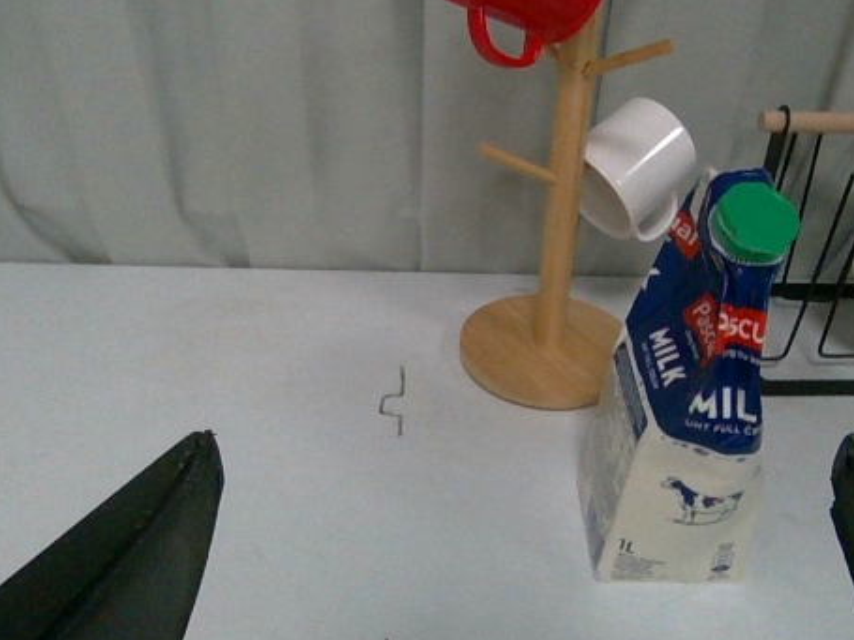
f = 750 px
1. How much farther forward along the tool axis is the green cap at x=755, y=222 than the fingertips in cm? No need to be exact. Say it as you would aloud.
eighteen centimetres
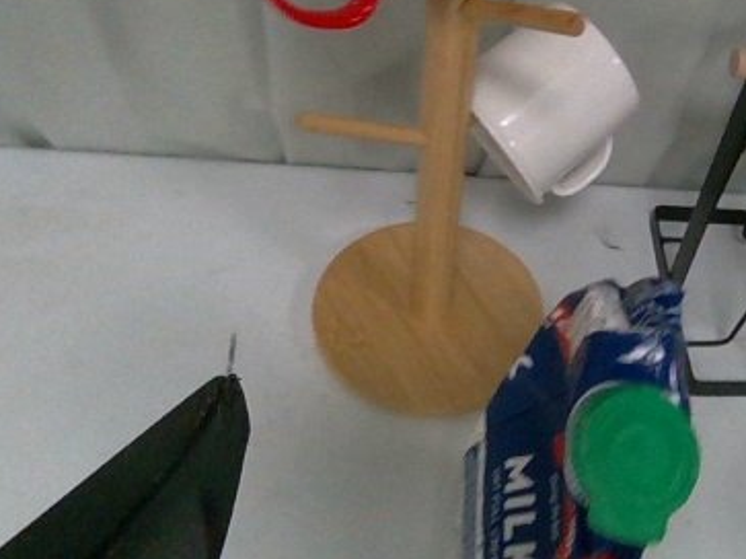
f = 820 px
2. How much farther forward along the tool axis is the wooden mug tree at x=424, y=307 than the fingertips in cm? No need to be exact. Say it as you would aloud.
twenty-six centimetres
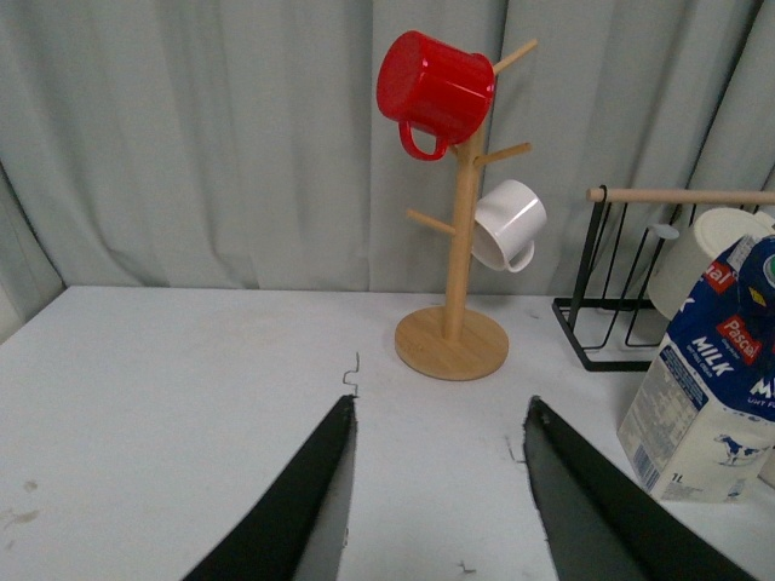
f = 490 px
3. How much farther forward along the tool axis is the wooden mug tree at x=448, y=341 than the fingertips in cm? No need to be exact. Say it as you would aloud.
thirty-five centimetres
